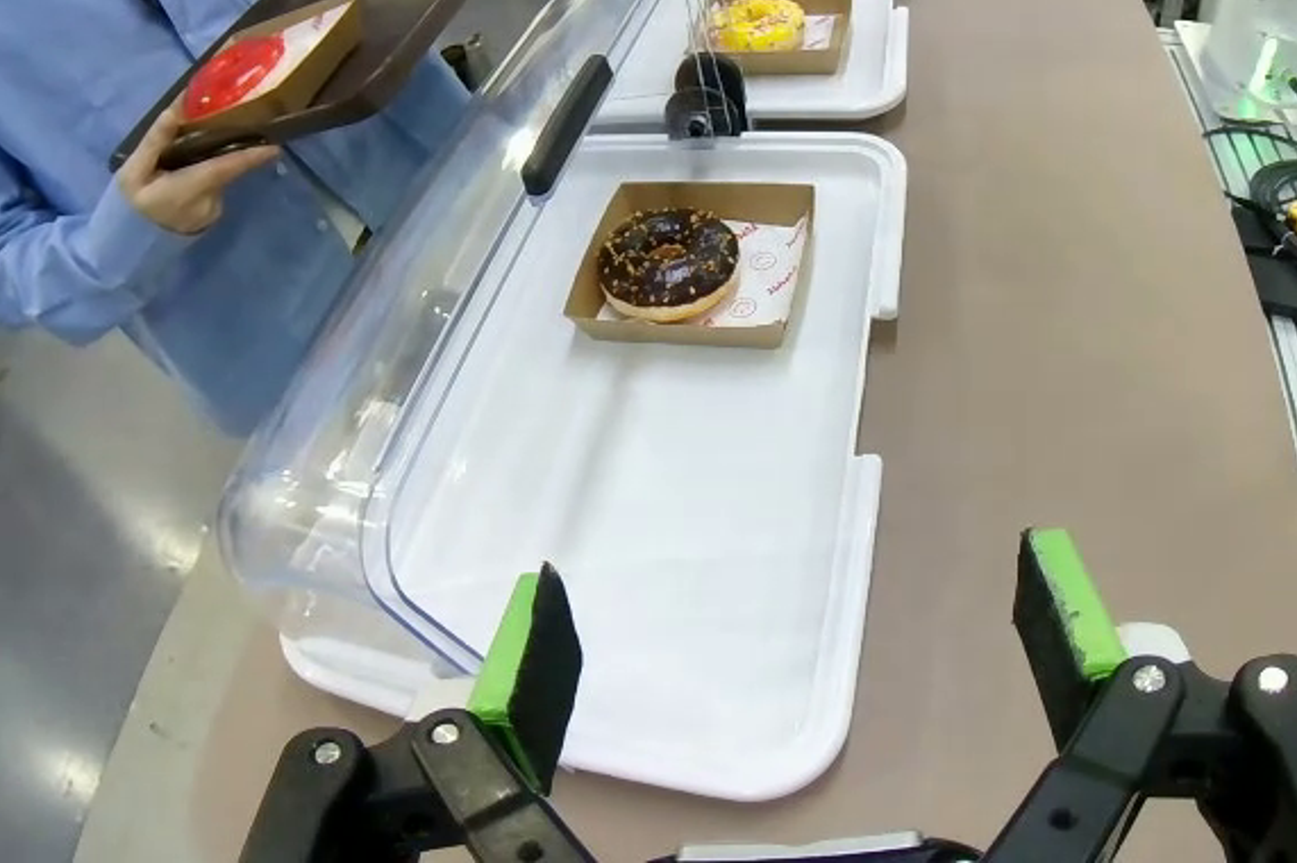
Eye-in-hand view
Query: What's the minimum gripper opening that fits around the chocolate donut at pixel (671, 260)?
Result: The chocolate donut at pixel (671, 260): about 0.090 m.
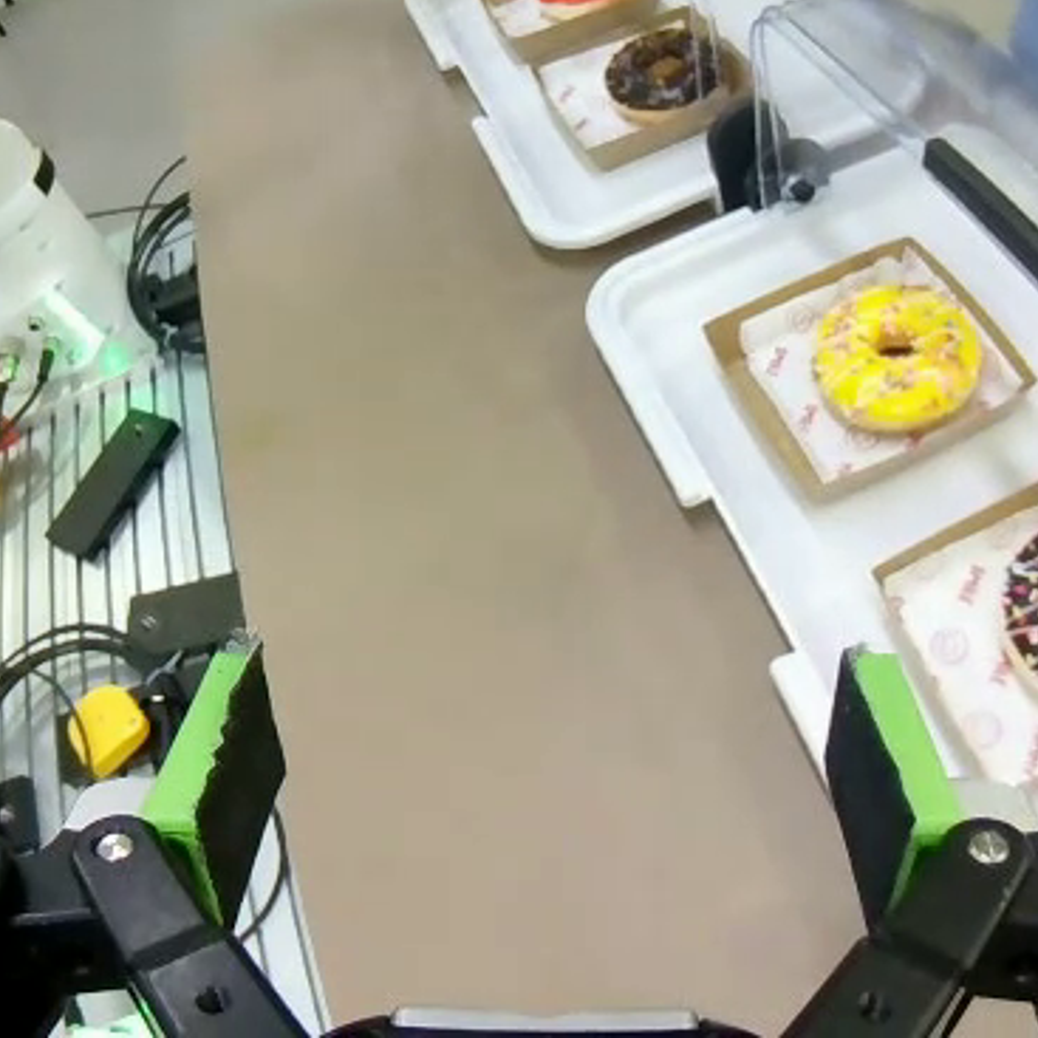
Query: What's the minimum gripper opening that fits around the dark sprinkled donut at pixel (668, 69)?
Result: The dark sprinkled donut at pixel (668, 69): about 0.083 m.
